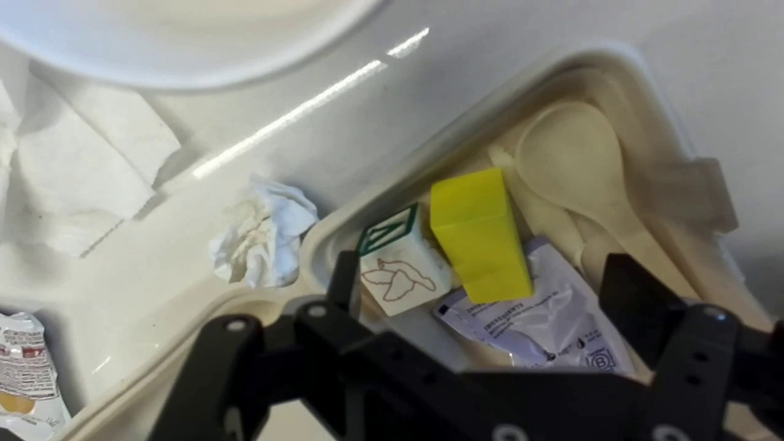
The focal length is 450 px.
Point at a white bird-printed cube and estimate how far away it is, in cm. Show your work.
Location: (401, 278)
Opposite edges: (380, 223), (420, 305)
Apparent size = sqrt((420 - 380)**2 + (305 - 223)**2) = 91 px
Real size ~ 3.7 cm
Distance from the camera = focal length * real size / apparent size = 450 * 3.7 / 91 = 18.3 cm
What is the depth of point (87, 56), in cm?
6.5
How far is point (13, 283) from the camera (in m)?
0.240
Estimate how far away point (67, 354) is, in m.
0.266
